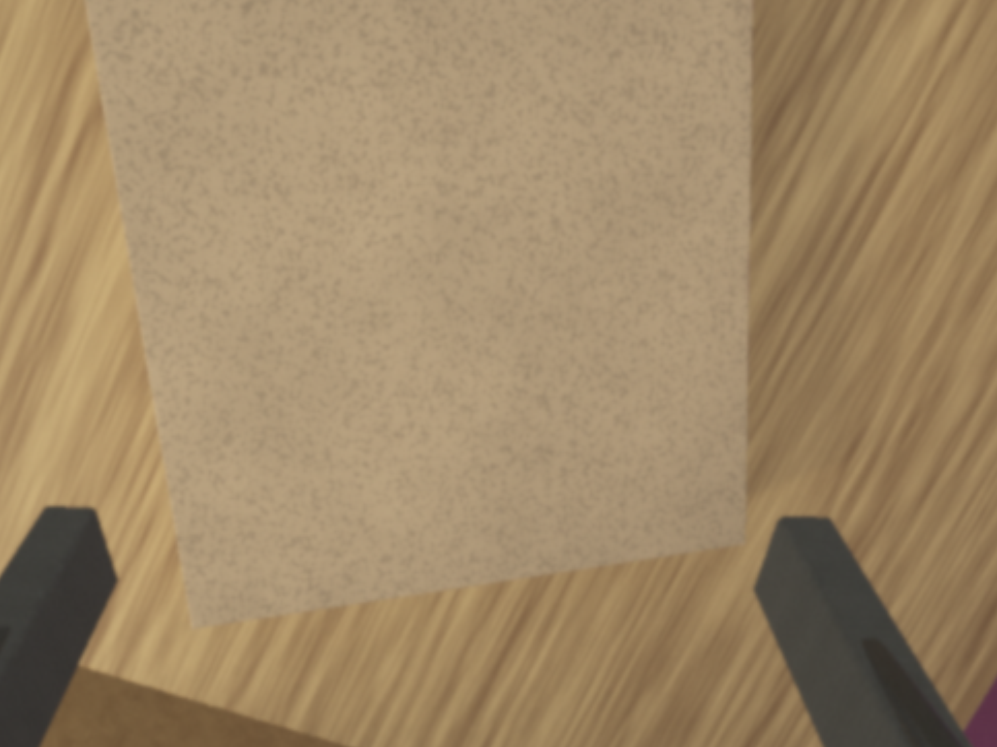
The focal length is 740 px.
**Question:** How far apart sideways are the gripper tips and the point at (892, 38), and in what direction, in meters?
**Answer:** Right by 0.189 m

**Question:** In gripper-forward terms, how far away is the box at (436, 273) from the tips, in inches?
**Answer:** Around 6.8 in

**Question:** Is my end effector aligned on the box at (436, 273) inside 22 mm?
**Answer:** No

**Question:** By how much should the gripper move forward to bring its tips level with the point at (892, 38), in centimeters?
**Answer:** Around 26.5 cm

